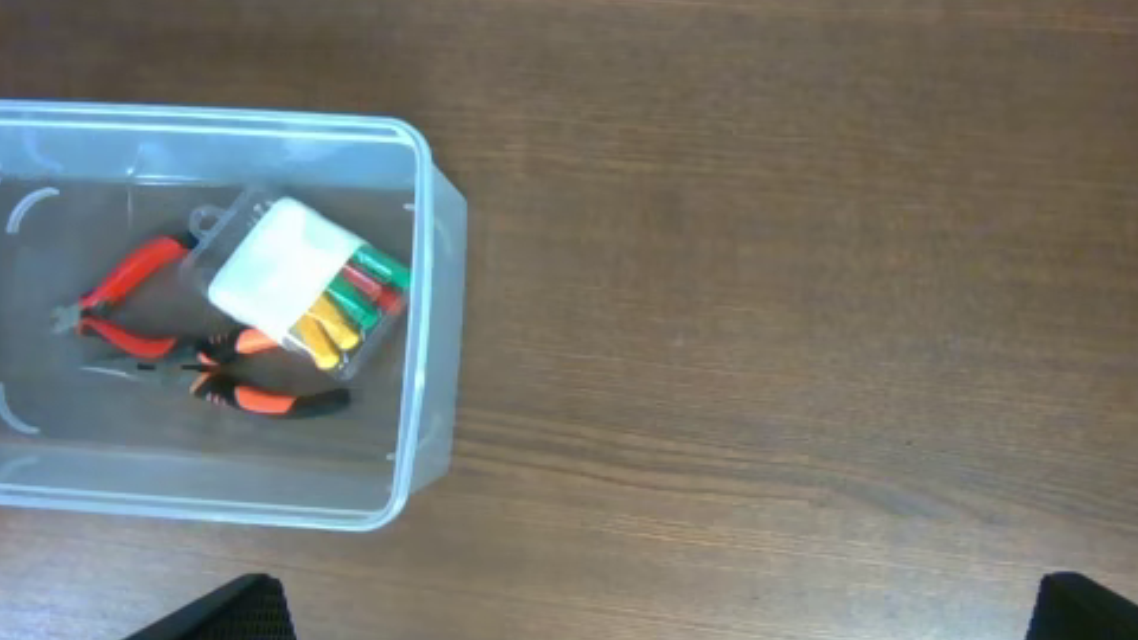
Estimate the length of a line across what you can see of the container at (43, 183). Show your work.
True size ≈ 18.8 cm
Edge pixels: (166, 515), (184, 110)
Size in the image = √((184 - 166)² + (515 - 110)²) = 405 px
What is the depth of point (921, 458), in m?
0.421
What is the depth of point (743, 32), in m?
0.440
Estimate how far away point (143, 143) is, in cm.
38.4
